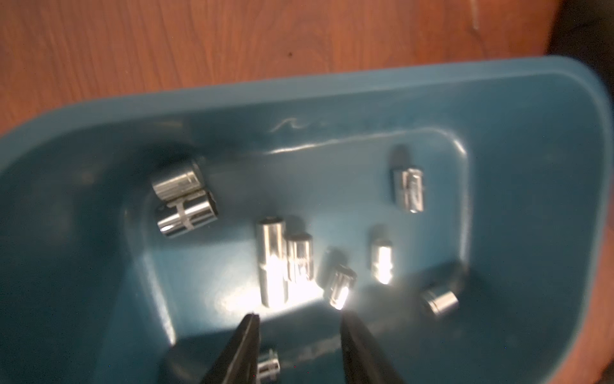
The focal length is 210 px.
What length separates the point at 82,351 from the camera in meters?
0.09

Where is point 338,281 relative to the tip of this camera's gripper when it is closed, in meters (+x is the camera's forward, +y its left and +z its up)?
(0.046, -0.023, -0.002)

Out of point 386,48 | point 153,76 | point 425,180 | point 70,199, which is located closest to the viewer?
point 70,199

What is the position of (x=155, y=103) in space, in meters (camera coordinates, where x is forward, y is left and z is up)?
(0.056, 0.038, 0.022)

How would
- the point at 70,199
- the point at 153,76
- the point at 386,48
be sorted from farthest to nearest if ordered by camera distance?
the point at 386,48 → the point at 153,76 → the point at 70,199

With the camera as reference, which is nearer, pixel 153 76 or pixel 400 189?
pixel 153 76

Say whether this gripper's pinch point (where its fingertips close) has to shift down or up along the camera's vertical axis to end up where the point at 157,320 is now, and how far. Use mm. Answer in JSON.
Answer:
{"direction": "down", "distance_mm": 18}

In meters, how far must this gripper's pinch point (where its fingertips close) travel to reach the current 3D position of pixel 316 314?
0.06

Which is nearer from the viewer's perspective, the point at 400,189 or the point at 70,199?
the point at 70,199

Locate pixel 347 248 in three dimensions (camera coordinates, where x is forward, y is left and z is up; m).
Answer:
(0.149, -0.030, -0.034)

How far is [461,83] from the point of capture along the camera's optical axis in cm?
7.7

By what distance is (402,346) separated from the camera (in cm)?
14.9

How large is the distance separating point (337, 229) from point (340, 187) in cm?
2.7

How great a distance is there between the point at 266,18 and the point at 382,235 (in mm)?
144

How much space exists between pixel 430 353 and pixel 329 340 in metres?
0.07

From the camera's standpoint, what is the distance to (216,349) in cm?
13.8

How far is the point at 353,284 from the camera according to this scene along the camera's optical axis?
15.0 cm

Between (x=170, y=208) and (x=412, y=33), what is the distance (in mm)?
170

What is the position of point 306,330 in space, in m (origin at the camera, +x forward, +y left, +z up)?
(0.152, -0.002, -0.089)

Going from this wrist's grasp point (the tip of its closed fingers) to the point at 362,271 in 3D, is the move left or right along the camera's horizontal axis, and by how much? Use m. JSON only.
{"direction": "right", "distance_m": 0.042}

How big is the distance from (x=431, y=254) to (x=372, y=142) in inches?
3.82

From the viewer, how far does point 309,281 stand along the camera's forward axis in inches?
5.75

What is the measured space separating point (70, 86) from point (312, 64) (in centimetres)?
12.0

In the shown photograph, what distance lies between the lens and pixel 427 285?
0.555ft

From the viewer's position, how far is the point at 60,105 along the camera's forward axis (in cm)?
10.1

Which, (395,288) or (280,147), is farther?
(395,288)

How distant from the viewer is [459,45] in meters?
0.14
